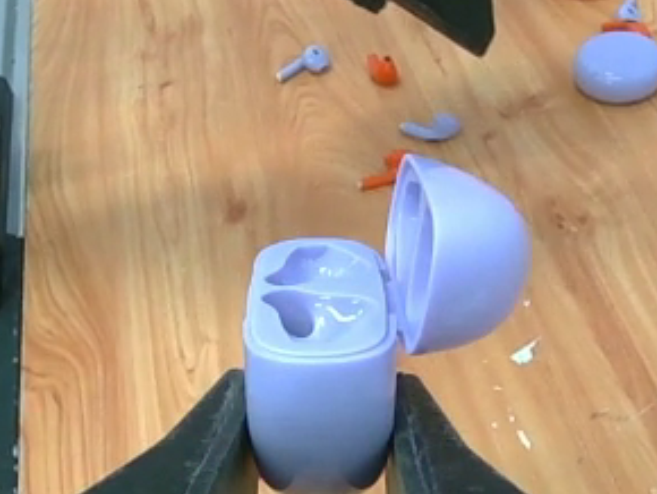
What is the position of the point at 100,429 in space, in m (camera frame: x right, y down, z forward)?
(-0.100, 0.081, 0.391)

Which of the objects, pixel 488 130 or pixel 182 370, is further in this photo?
pixel 488 130

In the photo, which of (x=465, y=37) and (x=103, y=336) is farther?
(x=103, y=336)

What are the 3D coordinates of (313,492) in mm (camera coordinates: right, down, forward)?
(-2, 33, 117)

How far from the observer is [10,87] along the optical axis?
577 millimetres

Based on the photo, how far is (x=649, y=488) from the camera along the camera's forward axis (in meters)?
0.329

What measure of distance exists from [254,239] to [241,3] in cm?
22.3

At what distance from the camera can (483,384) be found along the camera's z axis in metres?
0.373

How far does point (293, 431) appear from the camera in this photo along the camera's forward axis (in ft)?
0.365

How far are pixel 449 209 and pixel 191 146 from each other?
1.358 feet

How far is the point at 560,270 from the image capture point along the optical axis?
407mm

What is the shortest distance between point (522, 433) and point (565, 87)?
22.4 cm

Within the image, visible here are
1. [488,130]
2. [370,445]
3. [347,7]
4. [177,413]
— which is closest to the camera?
[370,445]

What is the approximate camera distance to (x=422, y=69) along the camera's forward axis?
52.5 cm

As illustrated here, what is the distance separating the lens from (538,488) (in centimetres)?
33.7

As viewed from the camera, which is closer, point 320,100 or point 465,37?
point 465,37

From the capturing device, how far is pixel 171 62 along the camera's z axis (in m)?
0.572

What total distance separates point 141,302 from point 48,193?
11.0 cm

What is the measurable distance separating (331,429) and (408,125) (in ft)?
1.277

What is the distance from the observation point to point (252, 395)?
114 mm

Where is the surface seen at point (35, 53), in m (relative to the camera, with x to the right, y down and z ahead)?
(-0.198, -0.130, 0.606)

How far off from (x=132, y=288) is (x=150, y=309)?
19 millimetres

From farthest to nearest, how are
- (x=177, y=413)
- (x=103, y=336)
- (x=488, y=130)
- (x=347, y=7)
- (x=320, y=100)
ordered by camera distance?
1. (x=347, y=7)
2. (x=320, y=100)
3. (x=488, y=130)
4. (x=103, y=336)
5. (x=177, y=413)
